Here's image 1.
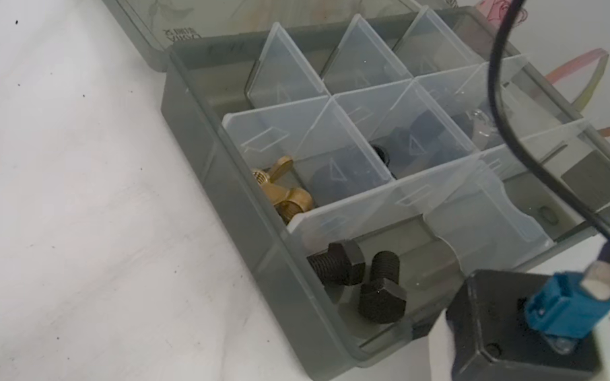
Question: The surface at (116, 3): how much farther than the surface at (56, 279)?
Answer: Approximately 4.1 in.

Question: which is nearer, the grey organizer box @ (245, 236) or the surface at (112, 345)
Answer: The surface at (112, 345) is in front.

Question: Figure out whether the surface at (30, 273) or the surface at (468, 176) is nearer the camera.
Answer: The surface at (30, 273) is in front.

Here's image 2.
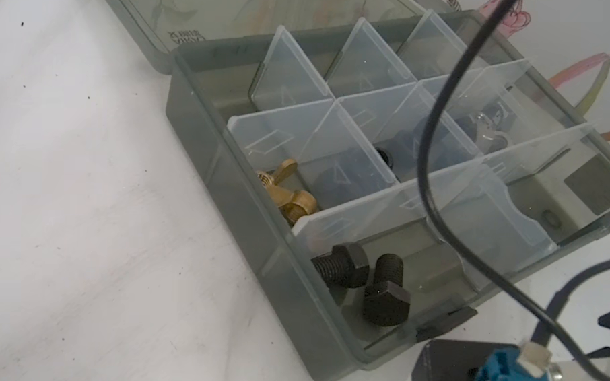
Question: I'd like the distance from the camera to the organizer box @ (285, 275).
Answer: I'd say 9.0 in.

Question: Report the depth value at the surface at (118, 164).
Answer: Estimated at 10.3 in.

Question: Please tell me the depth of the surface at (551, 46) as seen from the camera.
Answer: Approximately 22.8 in.

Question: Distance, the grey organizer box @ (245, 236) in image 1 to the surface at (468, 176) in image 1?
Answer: About 5.8 in apart.

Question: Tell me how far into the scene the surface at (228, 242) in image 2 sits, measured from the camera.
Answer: 10.4 in or so.

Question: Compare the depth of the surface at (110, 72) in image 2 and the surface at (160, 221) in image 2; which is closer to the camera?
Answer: The surface at (160, 221) in image 2 is closest.

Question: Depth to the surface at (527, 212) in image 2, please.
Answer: Close to 16.0 in.

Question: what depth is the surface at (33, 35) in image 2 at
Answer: About 11.4 in from the camera.

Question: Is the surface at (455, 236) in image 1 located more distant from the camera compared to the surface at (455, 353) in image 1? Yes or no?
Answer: Yes.

